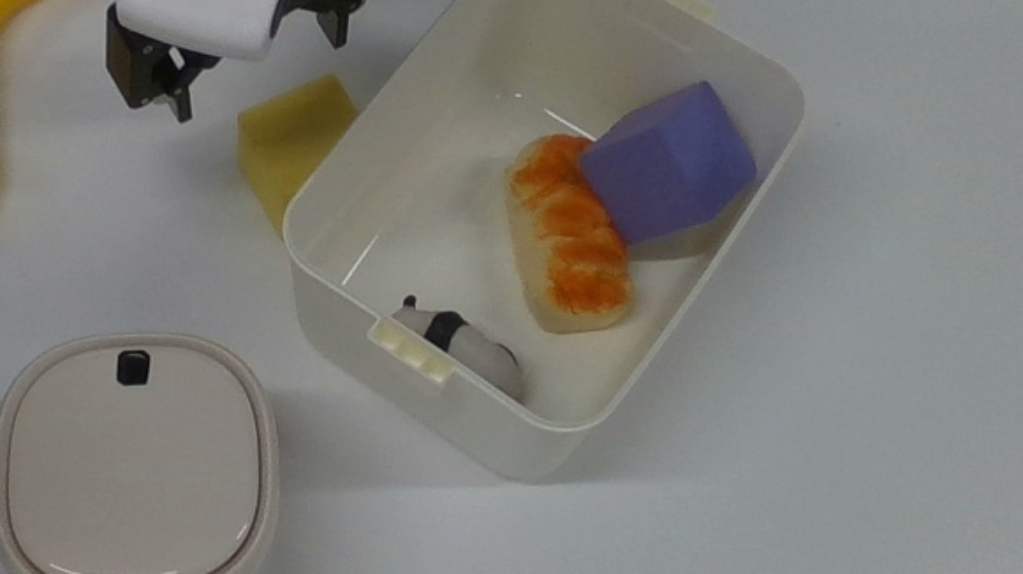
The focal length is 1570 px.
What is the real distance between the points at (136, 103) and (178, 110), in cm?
4.3
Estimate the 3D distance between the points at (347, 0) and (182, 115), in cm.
10.4
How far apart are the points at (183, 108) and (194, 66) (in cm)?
4.8
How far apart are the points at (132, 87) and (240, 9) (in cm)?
14.5
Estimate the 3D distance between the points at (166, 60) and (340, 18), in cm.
9.5
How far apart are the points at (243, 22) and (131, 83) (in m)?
0.145
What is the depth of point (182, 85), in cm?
77.4
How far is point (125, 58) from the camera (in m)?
0.739
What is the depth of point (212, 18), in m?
0.617
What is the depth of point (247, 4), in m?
0.617
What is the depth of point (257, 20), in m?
0.618
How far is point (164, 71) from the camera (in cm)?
77.1
